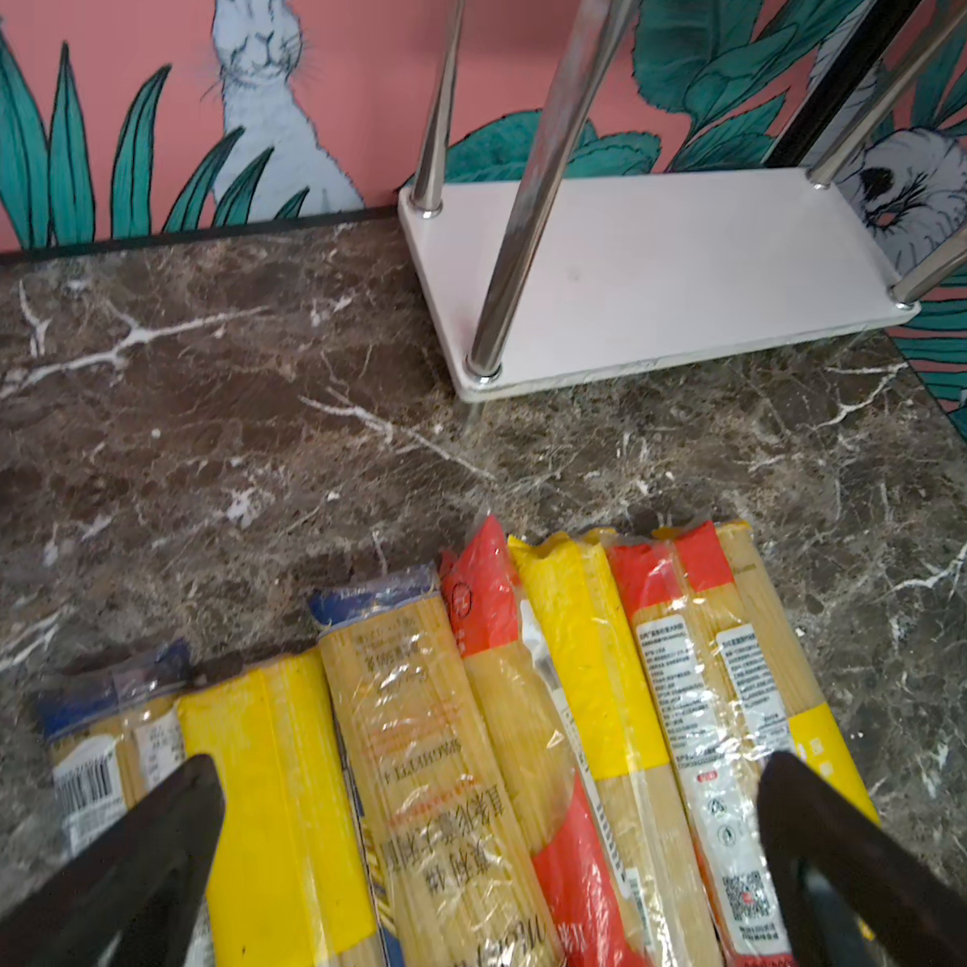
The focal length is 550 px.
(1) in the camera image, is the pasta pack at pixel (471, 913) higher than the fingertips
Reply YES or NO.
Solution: NO.
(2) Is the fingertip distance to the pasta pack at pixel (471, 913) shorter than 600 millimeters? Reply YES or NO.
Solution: YES.
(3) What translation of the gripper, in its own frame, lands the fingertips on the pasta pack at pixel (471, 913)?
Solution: 5 millimeters left, 223 millimeters down and 91 millimeters forward.
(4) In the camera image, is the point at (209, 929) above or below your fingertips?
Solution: Below.
